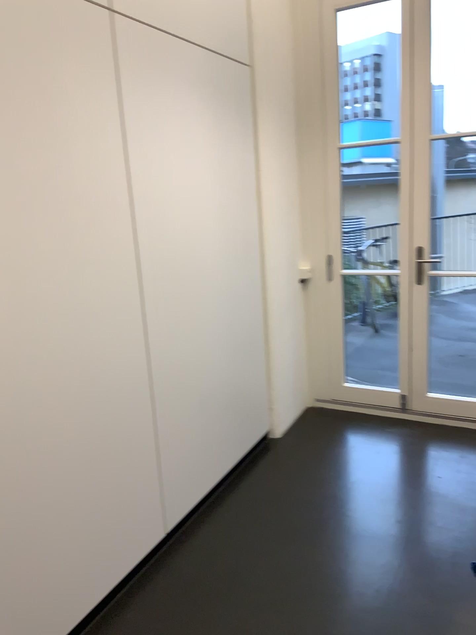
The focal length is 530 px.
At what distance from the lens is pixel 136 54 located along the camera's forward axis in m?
2.00

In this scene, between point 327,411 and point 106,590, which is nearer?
point 106,590

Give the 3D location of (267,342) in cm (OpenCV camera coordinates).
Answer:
(18, 19, 314)

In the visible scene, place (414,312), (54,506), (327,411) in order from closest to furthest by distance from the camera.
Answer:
(54,506) < (414,312) < (327,411)

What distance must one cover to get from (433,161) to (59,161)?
2214 mm

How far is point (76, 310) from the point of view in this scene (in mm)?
1769

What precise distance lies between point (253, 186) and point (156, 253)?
0.97m

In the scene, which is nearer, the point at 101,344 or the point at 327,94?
the point at 101,344

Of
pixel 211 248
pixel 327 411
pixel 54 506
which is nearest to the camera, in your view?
pixel 54 506

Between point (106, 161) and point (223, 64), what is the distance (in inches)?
41.7

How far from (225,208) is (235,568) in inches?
64.9

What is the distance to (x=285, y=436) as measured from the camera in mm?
3291

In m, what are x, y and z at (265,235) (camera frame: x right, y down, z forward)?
(0.16, -0.43, 3.04)

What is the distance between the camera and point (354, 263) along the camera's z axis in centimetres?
354

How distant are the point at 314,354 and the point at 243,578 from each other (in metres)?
1.77

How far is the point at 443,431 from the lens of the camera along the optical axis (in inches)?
127

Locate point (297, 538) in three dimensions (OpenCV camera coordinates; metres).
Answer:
(0.26, 0.99, 2.30)

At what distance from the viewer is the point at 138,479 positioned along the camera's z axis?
215 centimetres

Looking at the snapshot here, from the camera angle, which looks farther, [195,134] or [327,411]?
[327,411]

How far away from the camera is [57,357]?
1.70 meters

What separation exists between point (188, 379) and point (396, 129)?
6.26 feet

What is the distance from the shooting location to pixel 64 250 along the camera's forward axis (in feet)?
5.62

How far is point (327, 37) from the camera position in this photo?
10.4ft
